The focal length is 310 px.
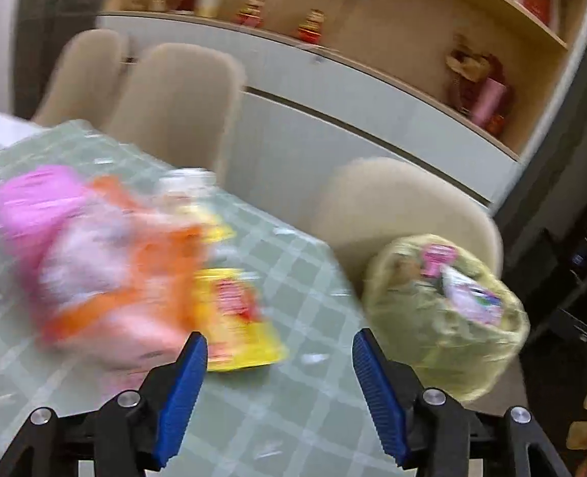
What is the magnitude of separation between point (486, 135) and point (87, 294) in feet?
3.492

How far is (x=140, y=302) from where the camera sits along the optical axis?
0.645ft

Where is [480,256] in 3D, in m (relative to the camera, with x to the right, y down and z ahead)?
(0.321, 0.026, 0.468)

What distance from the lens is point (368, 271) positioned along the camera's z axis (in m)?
0.454

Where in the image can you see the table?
[281,447]

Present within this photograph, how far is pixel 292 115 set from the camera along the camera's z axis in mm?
974

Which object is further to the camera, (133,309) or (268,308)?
(268,308)

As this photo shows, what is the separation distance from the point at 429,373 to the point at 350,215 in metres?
0.231

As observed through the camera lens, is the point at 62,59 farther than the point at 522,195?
No

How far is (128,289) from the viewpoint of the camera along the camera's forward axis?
19.6 centimetres

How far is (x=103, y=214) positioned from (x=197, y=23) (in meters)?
0.985

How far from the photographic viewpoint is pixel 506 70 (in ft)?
2.919

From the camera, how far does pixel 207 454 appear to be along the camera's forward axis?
180 mm

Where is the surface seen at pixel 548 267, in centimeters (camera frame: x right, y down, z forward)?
(146.6, 12.6, 135.1)

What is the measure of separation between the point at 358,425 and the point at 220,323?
15.1 cm

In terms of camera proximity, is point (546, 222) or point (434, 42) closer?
point (434, 42)

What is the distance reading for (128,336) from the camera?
0.583ft

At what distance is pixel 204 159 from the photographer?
2.778ft
